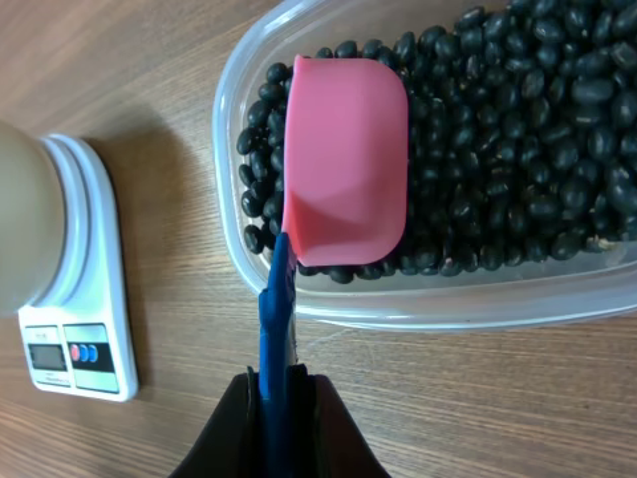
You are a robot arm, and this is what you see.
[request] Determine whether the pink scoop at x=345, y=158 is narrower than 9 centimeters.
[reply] yes
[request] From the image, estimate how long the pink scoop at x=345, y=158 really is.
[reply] 6.6 centimeters
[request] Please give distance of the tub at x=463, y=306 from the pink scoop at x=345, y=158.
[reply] 5.6 centimeters
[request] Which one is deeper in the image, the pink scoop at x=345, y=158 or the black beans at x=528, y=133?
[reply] the black beans
